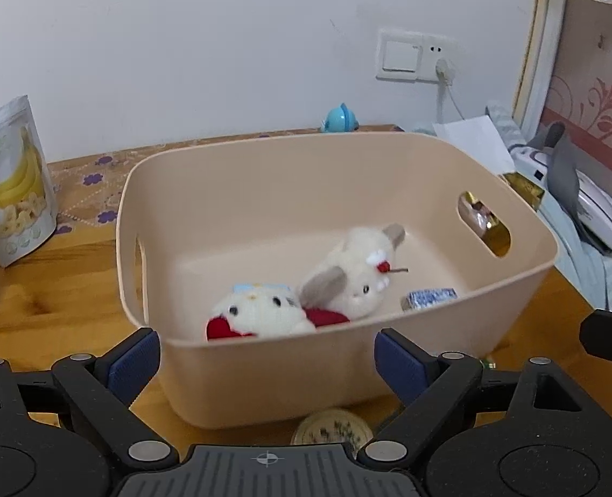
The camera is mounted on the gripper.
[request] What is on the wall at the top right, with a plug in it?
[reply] A white power outlet.
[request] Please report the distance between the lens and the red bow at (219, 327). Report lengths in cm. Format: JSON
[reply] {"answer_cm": 24.8}
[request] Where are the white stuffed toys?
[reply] They are inside the beige bin.
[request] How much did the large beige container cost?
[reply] Can't tell from the photo.
